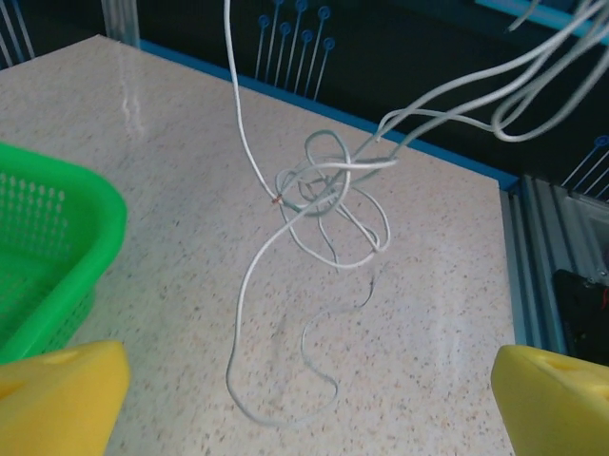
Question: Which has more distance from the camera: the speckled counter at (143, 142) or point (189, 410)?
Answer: The speckled counter at (143, 142).

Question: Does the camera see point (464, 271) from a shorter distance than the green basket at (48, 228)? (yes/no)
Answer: No.

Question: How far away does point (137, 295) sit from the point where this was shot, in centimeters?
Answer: Roughly 31.1 centimeters.

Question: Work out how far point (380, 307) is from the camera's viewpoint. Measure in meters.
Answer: Roughly 0.355 meters.

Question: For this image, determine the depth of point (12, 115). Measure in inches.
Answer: Roughly 17.2 inches.

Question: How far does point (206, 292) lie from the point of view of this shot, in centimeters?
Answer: Roughly 32.8 centimeters.

